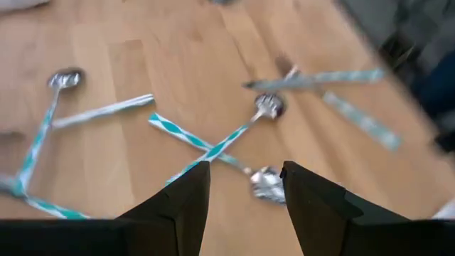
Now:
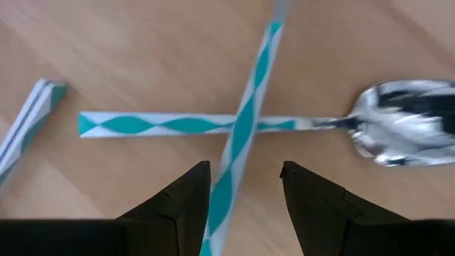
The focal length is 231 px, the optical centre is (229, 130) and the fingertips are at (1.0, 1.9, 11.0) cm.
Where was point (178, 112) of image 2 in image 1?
[191, 133]
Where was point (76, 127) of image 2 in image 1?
[149, 116]
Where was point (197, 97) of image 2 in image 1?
[201, 131]
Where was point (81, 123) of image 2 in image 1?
[152, 115]
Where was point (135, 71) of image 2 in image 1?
[185, 112]
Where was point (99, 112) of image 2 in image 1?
[161, 116]
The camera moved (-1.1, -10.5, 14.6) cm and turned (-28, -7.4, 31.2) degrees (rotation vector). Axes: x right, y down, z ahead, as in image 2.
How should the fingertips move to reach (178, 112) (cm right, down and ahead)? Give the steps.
Match in image 1: (191, 133)
Lens distortion: small
Without the rotation = (191, 133) rotated by (28, 7.4, -31.2) degrees = (193, 32)
Shift in y = 32 − 112 = -80 px
Pixels from centre = 32 − 130 = -98 px
Depth = (focal length × move down − pixels from centre × move ahead) ÷ shift = (231 × (-10.5) − (-98) × 14.6) ÷ (-80) = (-2425.5 − (-1430.8)) ÷ (-80) = -994.7 ÷ (-80) = 12.4 cm
Right of the camera = (x − centre x) × depth ÷ focal length = (178 − 229) × 12.4 ÷ 231 = -2.7 cm
Down from the camera = (y − centre y) × depth ÷ focal length = (112 − 130) × 12.4 ÷ 231 = -1.0 cm
From the fingertips = (right, down, depth) − fingertips = (-2.7, -1.0, 12.4) − (1.0, 1.9, 11.0) = (-3.7, -2.9, 1.4) cm
Would closing now pinch that exact spot? no
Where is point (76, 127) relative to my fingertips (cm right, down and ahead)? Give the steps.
Match in image 1: (149, 116)
Lens distortion: small
Without the rotation = (149, 116) rotated by (28, 7.4, -31.2) degrees = (146, 41)
Shift in y = 41 − 127 = -86 px
Pixels from centre = 41 − 130 = -89 px
Depth = (focal length × move down − pixels from centre × move ahead) ÷ shift = (231 × (-10.5) − (-89) × 14.6) ÷ (-86) = (-2425.5 − (-1299.4)) ÷ (-86) = -1126.1 ÷ (-86) = 13.1 cm
Right of the camera = (x − centre x) × depth ÷ focal length = (76 − 229) × 13.1 ÷ 231 = -8.7 cm
Down from the camera = (y − centre y) × depth ÷ focal length = (127 − 130) × 13.1 ÷ 231 = -0.2 cm
From the fingertips = (right, down, depth) − fingertips = (-8.7, -0.2, 13.1) − (1.0, 1.9, 11.0) = (-9.7, -2.1, 2.1) cm
Would closing now pinch that exact spot? no
